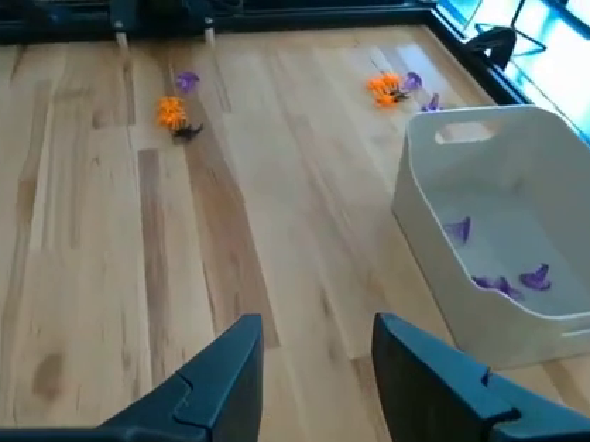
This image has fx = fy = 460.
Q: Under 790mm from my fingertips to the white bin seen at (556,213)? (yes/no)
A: Yes.
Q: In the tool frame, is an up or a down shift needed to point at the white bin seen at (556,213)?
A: Down.
